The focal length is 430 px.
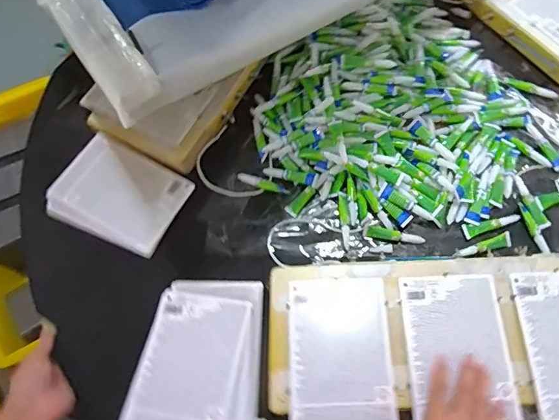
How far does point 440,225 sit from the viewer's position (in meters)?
0.575

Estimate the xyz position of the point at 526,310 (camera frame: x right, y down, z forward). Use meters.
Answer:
(0.292, 0.119, 0.482)

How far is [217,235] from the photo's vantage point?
59.7cm

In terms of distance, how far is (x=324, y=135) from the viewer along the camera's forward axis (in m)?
0.623

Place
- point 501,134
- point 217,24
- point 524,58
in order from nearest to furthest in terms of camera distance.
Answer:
point 217,24 → point 501,134 → point 524,58

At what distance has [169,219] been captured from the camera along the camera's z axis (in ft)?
2.014

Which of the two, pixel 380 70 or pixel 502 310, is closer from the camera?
pixel 502 310

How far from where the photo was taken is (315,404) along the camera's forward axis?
46.2cm

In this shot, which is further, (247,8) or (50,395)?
(247,8)

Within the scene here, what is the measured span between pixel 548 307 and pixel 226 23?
1.687 feet

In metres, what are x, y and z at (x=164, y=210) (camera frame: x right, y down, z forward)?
(-0.159, 0.002, 0.617)

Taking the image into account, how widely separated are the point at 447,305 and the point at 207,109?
42.6cm

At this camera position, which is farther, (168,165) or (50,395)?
(168,165)

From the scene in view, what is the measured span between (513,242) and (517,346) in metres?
0.151

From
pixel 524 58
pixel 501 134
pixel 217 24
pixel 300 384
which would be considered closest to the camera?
pixel 300 384

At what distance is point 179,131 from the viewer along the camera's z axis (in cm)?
62.8

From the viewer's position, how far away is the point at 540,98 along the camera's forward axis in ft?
2.115

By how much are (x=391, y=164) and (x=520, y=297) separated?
0.772 ft

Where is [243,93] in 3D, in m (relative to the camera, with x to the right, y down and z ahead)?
(-0.055, -0.181, 0.680)

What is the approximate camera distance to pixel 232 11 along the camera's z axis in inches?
21.10

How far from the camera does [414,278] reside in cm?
51.4

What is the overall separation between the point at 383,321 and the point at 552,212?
29.7 cm

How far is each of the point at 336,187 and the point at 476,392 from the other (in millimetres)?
307
